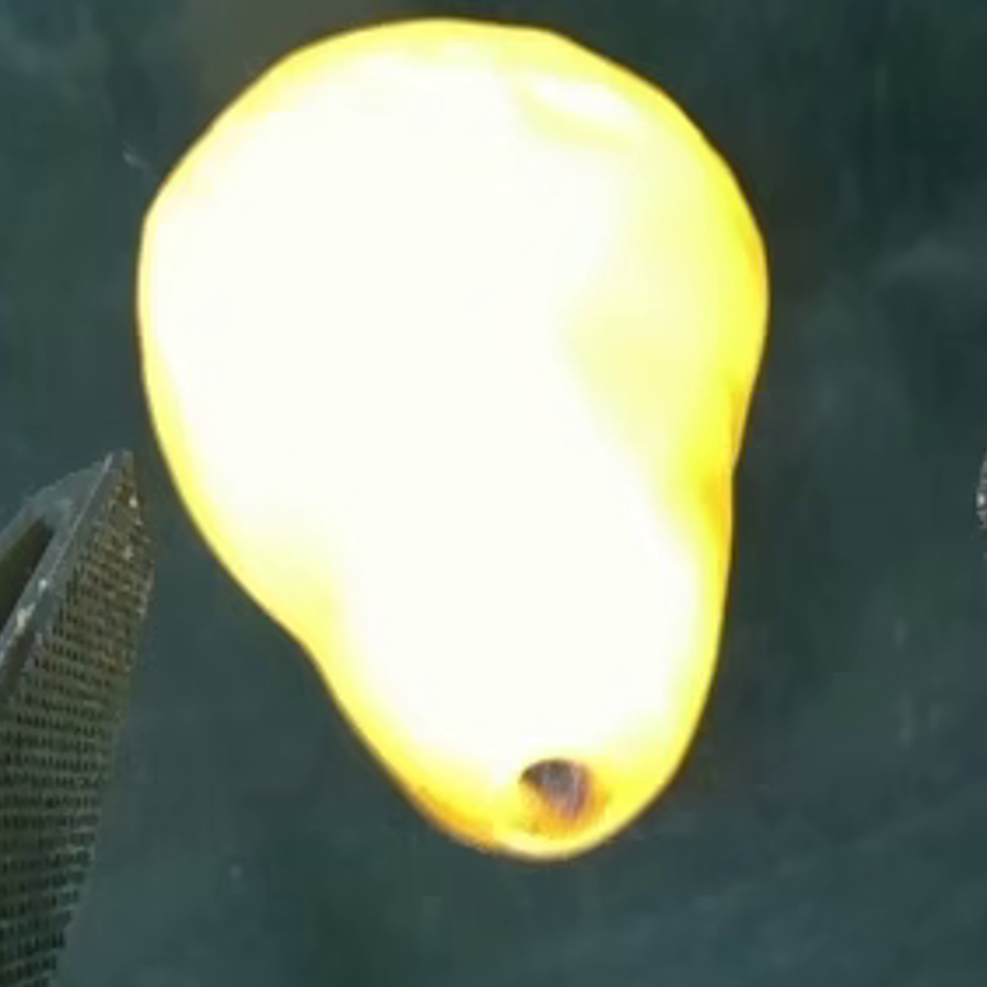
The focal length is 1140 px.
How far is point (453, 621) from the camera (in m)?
0.08
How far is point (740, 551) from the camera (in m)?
0.17
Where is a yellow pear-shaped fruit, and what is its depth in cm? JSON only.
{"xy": [449, 285], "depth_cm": 9.0}
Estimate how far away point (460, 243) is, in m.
0.09
